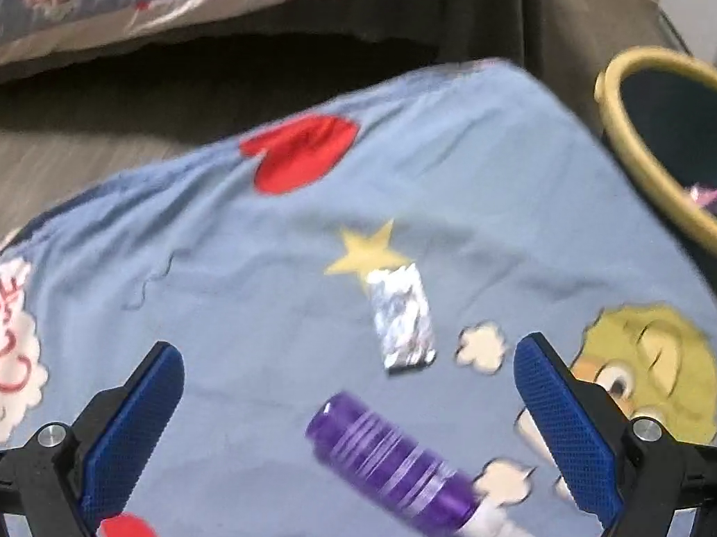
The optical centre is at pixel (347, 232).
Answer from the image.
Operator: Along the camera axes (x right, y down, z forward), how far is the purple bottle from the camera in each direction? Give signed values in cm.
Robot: (2.4, 11.4, 17.0)
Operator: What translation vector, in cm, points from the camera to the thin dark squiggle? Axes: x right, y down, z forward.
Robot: (-14.9, 5.5, 25.6)
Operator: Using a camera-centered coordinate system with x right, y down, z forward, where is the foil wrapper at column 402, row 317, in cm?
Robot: (3.0, 5.3, 24.5)
